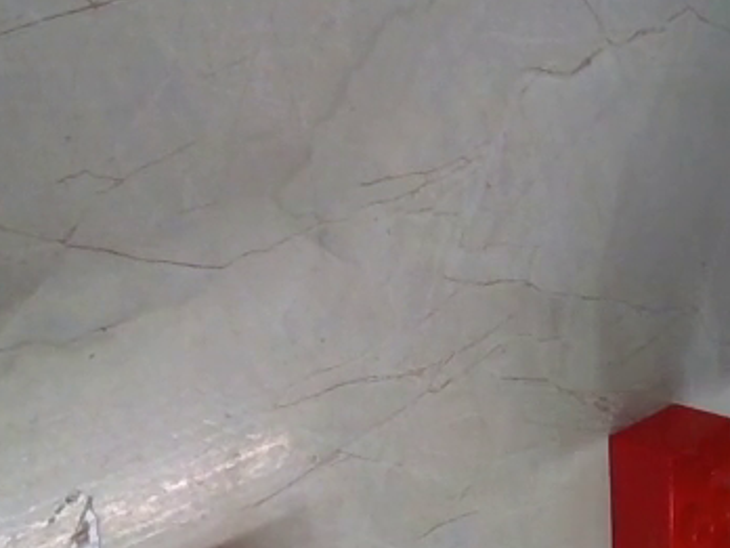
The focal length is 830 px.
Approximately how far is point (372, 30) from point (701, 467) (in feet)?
0.490

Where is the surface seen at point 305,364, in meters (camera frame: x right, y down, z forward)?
(-0.012, 0.019, 0.169)

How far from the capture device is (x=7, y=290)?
0.427ft

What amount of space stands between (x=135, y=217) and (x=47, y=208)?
0.016 metres

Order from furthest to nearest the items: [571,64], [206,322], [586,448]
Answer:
[586,448] > [571,64] > [206,322]

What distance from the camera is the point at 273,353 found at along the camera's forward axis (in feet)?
0.537

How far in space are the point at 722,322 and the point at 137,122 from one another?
0.653ft

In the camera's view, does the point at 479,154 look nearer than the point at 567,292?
Yes

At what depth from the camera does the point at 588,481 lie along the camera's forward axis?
233 mm

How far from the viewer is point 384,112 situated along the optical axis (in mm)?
174

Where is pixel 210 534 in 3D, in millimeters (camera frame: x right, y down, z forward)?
(-30, 51, 159)

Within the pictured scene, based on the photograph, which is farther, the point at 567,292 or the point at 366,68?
the point at 567,292

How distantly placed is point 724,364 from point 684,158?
0.232 ft

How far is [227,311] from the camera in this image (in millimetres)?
156

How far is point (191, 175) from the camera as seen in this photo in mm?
149

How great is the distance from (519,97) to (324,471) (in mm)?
98

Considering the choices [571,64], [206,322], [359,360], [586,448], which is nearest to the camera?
[206,322]

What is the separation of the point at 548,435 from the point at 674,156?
0.285ft

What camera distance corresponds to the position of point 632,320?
0.236 meters

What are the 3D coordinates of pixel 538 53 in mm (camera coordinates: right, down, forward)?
(41, -52, 201)

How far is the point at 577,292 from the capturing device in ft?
0.722

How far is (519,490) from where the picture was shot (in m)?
0.215

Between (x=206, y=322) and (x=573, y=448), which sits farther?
(x=573, y=448)
